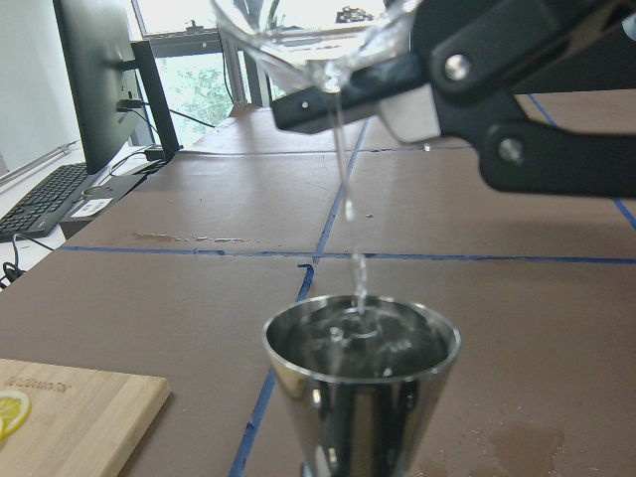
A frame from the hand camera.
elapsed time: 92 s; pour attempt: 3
1. Which of the spot at pixel 212,385 and the spot at pixel 115,26 is at the greater distance from the camera?
The spot at pixel 115,26.
2. Identify the one closer to the camera: the spot at pixel 367,458 or the steel jigger seen at 359,368.
The spot at pixel 367,458.
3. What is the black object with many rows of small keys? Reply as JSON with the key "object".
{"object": "keyboard"}
4. Measure how far the steel jigger seen at 359,368 and the spot at pixel 97,46 are from each other. Answer in inches. No need to be exact.
38 inches.
5. How far from the camera would you say the spot at pixel 515,379 is? Answer in inches. No need to be exact.
15 inches.
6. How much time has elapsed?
The elapsed time is 92 s.
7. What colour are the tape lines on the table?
Blue
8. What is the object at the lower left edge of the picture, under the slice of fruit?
A wooden cutting board
